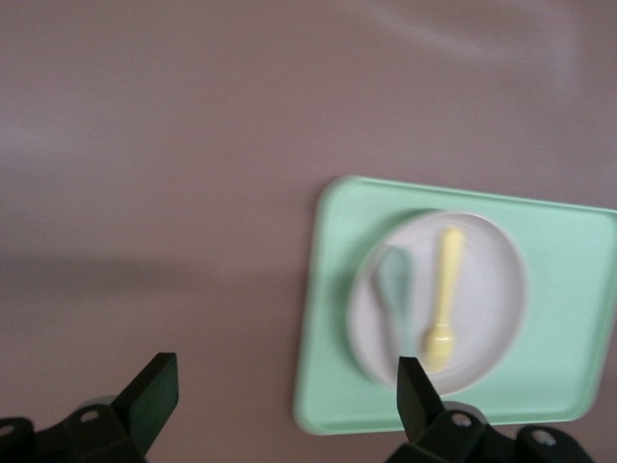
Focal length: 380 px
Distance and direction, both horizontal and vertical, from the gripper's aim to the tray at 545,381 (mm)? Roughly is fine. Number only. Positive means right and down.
292, 138

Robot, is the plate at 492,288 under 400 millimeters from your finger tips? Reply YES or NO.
YES

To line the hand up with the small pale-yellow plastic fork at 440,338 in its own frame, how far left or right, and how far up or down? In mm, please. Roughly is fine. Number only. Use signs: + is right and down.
143, 63

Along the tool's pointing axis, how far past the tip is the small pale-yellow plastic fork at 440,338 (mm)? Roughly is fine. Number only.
218

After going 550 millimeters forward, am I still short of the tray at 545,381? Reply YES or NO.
NO

